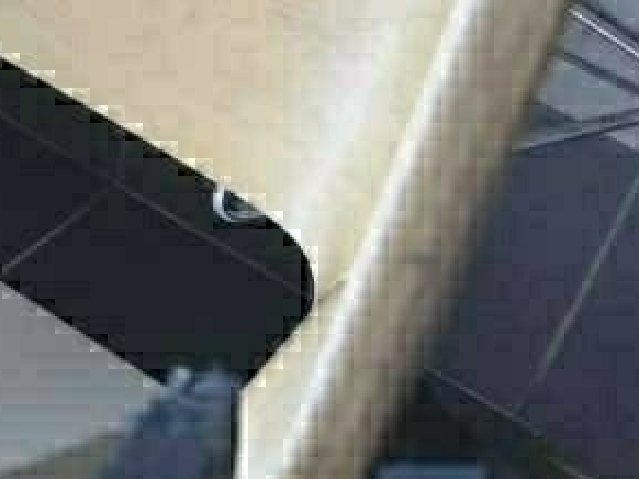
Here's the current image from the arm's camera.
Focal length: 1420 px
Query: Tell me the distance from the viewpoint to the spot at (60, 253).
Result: 44.2 inches
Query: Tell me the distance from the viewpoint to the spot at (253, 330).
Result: 43.8 inches
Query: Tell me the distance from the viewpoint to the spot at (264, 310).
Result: 44.0 inches
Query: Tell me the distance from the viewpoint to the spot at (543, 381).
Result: 40.3 inches
